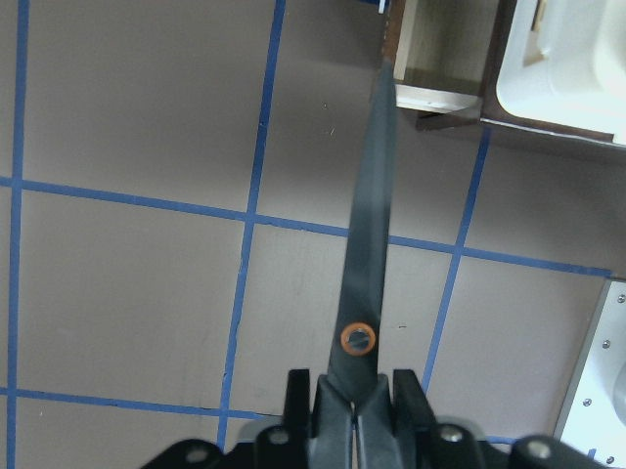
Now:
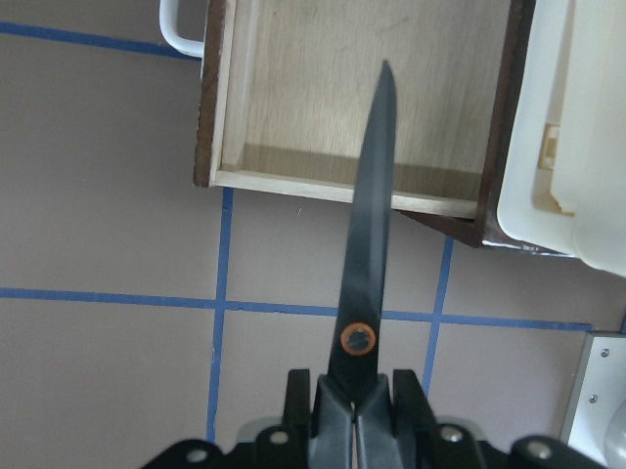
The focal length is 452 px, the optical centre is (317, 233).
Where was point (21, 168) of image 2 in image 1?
[73, 67]
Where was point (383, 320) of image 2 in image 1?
[406, 248]
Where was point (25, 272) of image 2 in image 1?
[71, 169]
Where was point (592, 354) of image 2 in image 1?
[608, 298]
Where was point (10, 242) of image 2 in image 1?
[58, 139]
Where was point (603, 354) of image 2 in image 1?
[619, 299]
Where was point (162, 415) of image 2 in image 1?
[188, 322]
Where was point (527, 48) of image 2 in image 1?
out of view
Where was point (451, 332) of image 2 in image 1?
[471, 268]
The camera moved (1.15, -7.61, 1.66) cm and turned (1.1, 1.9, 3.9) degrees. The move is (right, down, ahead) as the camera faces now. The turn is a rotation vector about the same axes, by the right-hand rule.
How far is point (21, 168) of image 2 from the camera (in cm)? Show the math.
Same point in image 1: (73, 67)
Lens distortion: small
Corrected for the turn = (73, 67) rotated by (-1.1, -1.9, -3.9) degrees = (44, 91)
Parallax in y = 91 - 168 = -77 px
Pixels from centre = 91 - 233 = -142 px
Depth = (focal length * move down - pixels from centre * move ahead) / parallax = (452 * (-7.61) - (-142) * 1.66) / (-77) = (-3439.72 - (-235.72)) / (-77) = -3204 / (-77) = 41.6 cm
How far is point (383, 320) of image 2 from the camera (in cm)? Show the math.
Same point in image 1: (406, 248)
Lens distortion: small
Corrected for the turn = (406, 248) rotated by (-1.1, -1.9, -3.9) degrees = (392, 251)
Parallax in y = 251 - 320 = -69 px
Pixels from centre = 251 - 233 = 18 px
Depth = (focal length * move down - pixels from centre * move ahead) / parallax = (452 * (-7.61) - 18 * 1.66) / (-69) = (-3439.72 - 29.88) / (-69) = -3469.6 / (-69) = 50.3 cm
